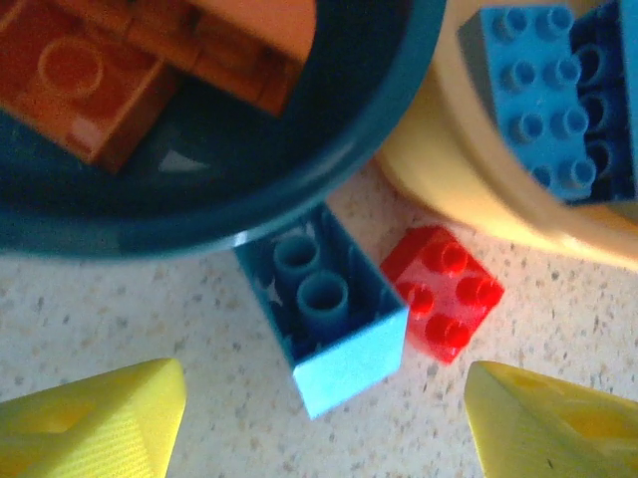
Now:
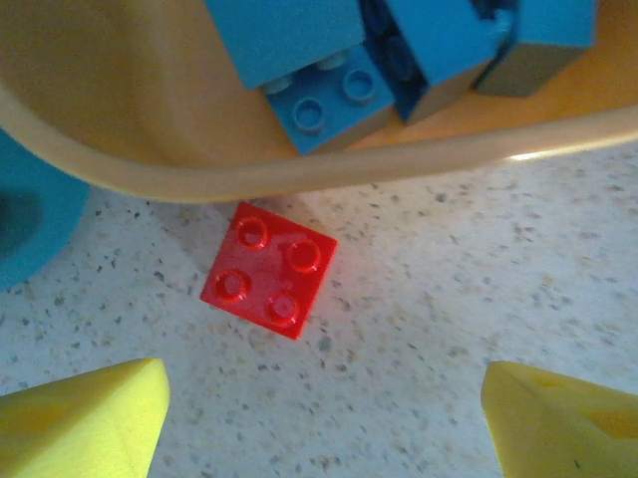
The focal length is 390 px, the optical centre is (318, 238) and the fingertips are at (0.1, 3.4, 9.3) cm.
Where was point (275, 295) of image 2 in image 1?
[449, 319]
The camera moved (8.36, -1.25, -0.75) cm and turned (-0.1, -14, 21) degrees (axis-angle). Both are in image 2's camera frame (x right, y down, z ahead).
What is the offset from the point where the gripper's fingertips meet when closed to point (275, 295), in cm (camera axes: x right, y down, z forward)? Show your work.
Same point in image 1: (449, 319)
Lens distortion: small
Without the rotation = (449, 319) rotated by (0.1, 14, -21) degrees = (589, 251)
Parallax in x = 589 - 275 = 314 px
Pixels from centre = 589 - 318 = 271 px
Depth = (focal length * move right - pixels from centre * move ahead) / parallax = (390 * 8.36 - 271 * (-0.75)) / 314 = (3260.4 - (-203.25)) / 314 = 3463.65 / 314 = 11.0 cm
Right of the camera = (x - centre x) * depth / focal length = (275 - 318) * 11.0 / 390 = -1.2 cm
Down from the camera = (y - centre y) * depth / focal length = (295 - 238) * 11.0 / 390 = 1.6 cm
From the fingertips = (right, down, depth) - fingertips = (-1.2, 1.6, 11.0) - (0.1, 3.4, 9.3) = (-1.3, -1.8, 1.7) cm
Is that point where the fingertips would close? no
